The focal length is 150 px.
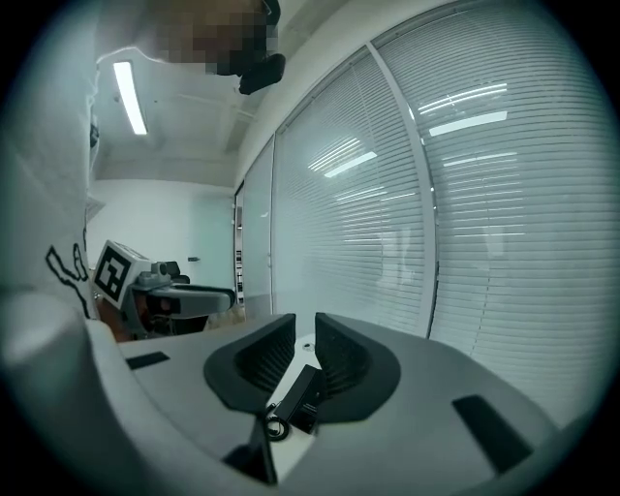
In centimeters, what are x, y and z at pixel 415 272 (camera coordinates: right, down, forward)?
(33.8, 9.0, 41.1)

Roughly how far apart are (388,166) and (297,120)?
0.92 meters

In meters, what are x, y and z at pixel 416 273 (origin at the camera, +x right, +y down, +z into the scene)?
(0.340, 0.093, 0.409)

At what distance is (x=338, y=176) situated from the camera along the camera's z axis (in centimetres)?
65.6

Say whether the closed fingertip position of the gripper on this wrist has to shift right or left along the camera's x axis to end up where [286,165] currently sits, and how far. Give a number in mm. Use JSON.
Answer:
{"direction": "left", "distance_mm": 182}

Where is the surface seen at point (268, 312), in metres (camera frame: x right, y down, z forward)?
(-0.394, 0.638, 1.284)

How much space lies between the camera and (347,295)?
0.63m

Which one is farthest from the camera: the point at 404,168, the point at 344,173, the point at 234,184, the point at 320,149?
the point at 234,184

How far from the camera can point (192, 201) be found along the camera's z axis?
227.6 centimetres

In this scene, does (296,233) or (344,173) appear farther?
(296,233)

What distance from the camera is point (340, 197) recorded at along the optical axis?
0.65m

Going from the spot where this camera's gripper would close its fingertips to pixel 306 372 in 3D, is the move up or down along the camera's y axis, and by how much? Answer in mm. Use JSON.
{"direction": "down", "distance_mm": 367}

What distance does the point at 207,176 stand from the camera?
8.103ft

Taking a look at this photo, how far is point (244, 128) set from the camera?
7.501ft

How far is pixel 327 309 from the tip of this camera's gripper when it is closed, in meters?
0.68

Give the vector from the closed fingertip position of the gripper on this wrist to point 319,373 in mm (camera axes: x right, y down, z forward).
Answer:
(34, 355, 270)

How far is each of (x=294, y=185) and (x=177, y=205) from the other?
263.8 cm

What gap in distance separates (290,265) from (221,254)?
7.321 feet

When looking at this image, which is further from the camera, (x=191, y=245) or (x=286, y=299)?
(x=191, y=245)

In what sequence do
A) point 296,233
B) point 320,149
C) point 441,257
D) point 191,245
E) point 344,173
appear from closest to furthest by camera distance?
point 441,257, point 344,173, point 320,149, point 296,233, point 191,245

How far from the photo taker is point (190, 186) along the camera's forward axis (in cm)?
225.0

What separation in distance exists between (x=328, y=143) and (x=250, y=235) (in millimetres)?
1361

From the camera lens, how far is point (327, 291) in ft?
2.37

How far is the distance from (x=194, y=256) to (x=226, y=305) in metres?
2.93

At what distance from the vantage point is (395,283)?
46.3 cm

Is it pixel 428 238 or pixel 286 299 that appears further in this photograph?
pixel 286 299

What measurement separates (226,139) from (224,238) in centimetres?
204.4
